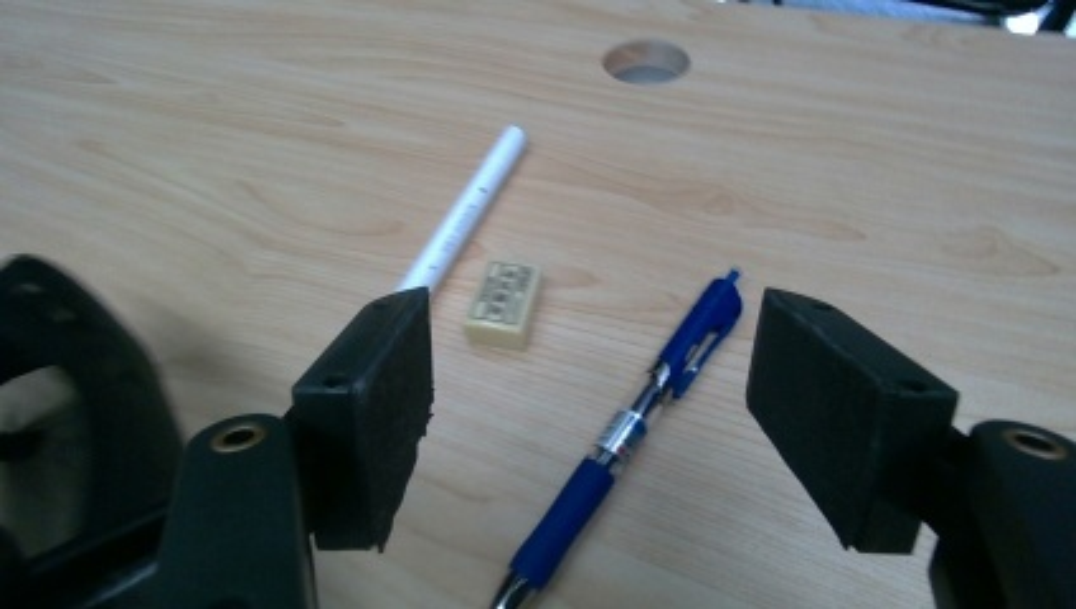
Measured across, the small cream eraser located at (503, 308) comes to 2cm.
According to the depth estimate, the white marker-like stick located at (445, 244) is 22cm from the camera.
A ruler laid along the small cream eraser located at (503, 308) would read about 3cm.
